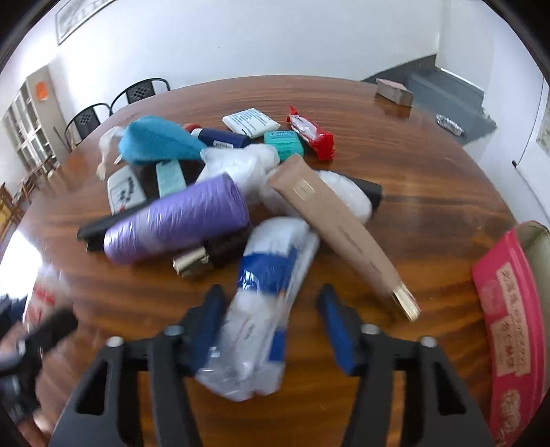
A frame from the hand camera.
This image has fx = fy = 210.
(1) Give the 3D distance separating the surface at x=300, y=105 and the surface at x=114, y=153. Report lengths in mm.
Solution: From the surface at x=300, y=105 to the surface at x=114, y=153 it is 353 millimeters.
(2) Please tell me whether the surface at x=114, y=153 or the surface at x=334, y=65 is farther from the camera.
Solution: Depth comparison of the surface at x=114, y=153 and the surface at x=334, y=65: the farther is the surface at x=334, y=65.
(3) Find the distance between the surface at x=433, y=336 and the camera. Report lengths in mm.
Solution: Relative to the camera, the surface at x=433, y=336 sits at a depth of 102 millimeters.
(4) Check the photo: how much farther is the surface at x=232, y=105 than the surface at x=143, y=211 (mm)?
Solution: The difference in camera distance, the surface at x=232, y=105 minus the surface at x=143, y=211, is 225 millimeters.
(5) What is the distance between the camera and the surface at x=242, y=406 (mm)?
Solution: From where the picture was taken, the surface at x=242, y=406 is about 89 millimeters away.
(6) Distance of the surface at x=300, y=105 from the lens (mm)?
Solution: The camera's distance to the surface at x=300, y=105 comes out to 335 millimeters.
(7) I'm wondering how far the surface at x=143, y=211 is from the surface at x=334, y=65. Report lengths in mm.
Solution: The 3D distance between the surface at x=334, y=65 and the surface at x=143, y=211 comes to 1857 millimeters.
